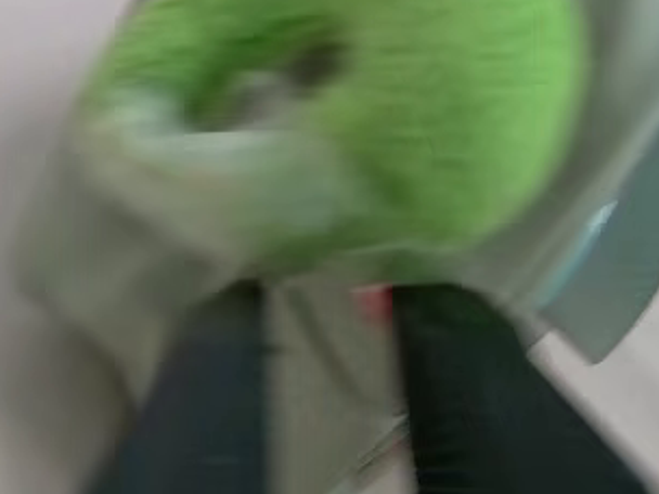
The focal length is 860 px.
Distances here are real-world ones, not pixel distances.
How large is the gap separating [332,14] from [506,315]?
3.8 cm

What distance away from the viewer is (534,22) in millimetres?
90

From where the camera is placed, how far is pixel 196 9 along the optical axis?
103 mm

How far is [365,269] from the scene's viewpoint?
94mm

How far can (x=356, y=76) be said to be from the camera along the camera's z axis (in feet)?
0.292

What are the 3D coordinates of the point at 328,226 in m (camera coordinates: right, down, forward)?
(0.000, -0.002, 0.089)

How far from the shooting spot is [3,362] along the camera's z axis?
0.199 m

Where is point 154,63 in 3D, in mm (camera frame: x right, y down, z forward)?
(-20, -22, 100)

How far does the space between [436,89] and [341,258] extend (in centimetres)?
2.1

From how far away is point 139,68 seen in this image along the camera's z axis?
0.100 metres

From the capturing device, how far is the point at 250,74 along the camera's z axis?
0.103 metres

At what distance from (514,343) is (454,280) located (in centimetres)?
2.1

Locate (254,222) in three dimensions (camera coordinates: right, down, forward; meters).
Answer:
(-0.008, -0.003, 0.091)

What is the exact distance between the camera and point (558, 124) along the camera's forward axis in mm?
94

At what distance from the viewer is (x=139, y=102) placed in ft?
0.323
